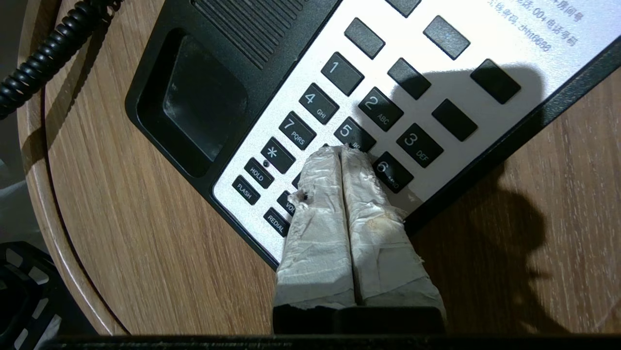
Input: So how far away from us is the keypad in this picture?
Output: 12.2cm
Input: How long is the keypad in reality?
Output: 1.5cm
